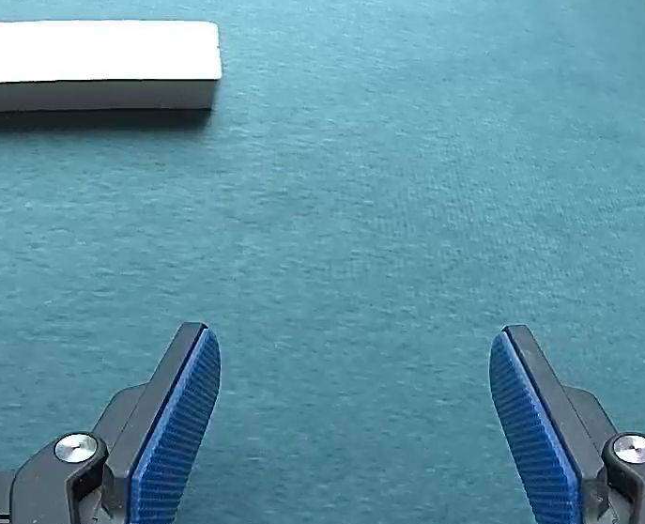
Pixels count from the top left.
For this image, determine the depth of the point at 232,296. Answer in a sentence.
From the lens, the point at 232,296 is about 161 mm away.
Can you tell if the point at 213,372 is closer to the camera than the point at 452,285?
yep
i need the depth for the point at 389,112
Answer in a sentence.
In camera coordinates, the point at 389,112 has a depth of 214 mm.
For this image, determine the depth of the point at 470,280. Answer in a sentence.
From the lens, the point at 470,280 is about 185 mm away.
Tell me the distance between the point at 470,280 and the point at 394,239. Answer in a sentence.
The distance from the point at 470,280 to the point at 394,239 is 28 mm.
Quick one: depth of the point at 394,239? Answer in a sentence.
The depth at the point at 394,239 is 185 mm.
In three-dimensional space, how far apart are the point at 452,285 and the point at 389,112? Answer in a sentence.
Between the point at 452,285 and the point at 389,112, the distance is 74 mm.
